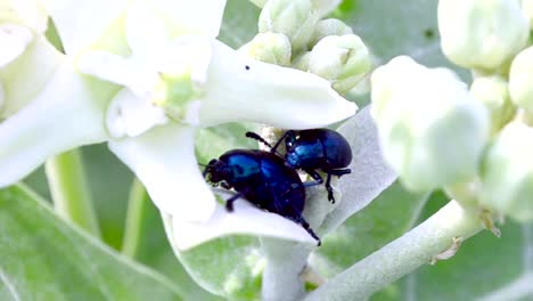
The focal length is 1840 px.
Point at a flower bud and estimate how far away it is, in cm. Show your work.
Location: (427, 123)
Edges: (390, 62), (462, 180)
Size in the image = sqrt((462 - 390)**2 + (180 - 62)**2) = 138 px
True size ~ 1.5 cm
Depth = focal length * true size / size in the image = 1840 * 1.5 / 138 = 20.0 cm
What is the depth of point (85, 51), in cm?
23.3
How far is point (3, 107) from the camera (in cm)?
23.3
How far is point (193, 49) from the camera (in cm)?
22.9
